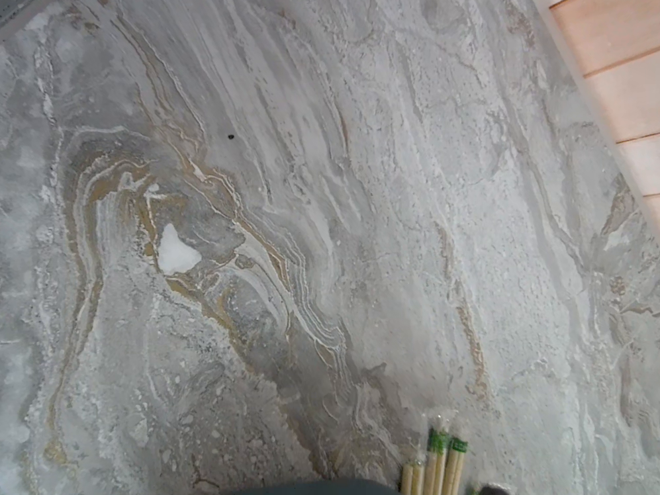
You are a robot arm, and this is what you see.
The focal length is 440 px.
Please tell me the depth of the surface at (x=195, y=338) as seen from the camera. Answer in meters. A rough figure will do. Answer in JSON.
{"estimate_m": 0.20}

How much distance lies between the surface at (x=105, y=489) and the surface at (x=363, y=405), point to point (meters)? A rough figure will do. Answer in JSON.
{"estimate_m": 0.13}

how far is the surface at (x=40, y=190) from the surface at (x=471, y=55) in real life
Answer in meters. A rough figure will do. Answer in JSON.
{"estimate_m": 0.26}

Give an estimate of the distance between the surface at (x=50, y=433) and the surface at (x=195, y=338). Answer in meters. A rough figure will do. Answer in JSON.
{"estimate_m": 0.07}

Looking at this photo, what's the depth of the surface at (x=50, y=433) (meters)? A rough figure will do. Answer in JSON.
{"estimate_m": 0.16}

